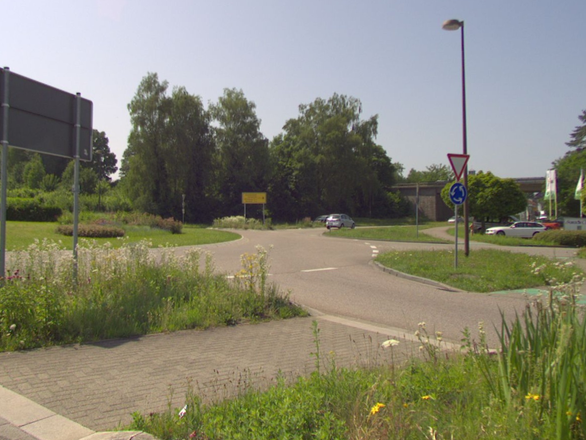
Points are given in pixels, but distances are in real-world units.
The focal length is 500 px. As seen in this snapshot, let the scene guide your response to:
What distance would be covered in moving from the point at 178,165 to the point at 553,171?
53956 mm

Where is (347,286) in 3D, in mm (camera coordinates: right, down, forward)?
(1184, 1440, 11737)

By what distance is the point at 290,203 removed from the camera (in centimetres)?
7363

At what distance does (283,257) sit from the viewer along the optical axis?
18952 millimetres

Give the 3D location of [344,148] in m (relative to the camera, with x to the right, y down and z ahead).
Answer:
(7.97, -11.01, 81.31)

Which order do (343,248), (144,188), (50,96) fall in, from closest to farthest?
1. (50,96)
2. (343,248)
3. (144,188)

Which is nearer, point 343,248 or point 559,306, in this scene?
point 559,306

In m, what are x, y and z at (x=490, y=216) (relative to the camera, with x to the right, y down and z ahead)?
(16.76, -0.35, 46.01)

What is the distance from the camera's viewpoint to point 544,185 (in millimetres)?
80160

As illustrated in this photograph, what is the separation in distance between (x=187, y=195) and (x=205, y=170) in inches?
158

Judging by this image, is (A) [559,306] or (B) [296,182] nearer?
(A) [559,306]

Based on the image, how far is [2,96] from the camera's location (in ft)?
22.3

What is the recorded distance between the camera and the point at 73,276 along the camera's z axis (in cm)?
914

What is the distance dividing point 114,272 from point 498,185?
4178 cm

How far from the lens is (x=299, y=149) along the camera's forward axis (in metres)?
79.1

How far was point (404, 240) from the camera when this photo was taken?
32357mm

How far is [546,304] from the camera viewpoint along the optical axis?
9945mm

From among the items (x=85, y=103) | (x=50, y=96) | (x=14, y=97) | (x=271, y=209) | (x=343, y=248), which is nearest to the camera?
(x=14, y=97)

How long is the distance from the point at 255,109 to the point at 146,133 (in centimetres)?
1588

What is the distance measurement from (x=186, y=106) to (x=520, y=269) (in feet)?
178

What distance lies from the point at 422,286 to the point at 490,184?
36.6 metres

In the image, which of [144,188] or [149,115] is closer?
[149,115]

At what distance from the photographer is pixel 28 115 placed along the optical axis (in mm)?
7374
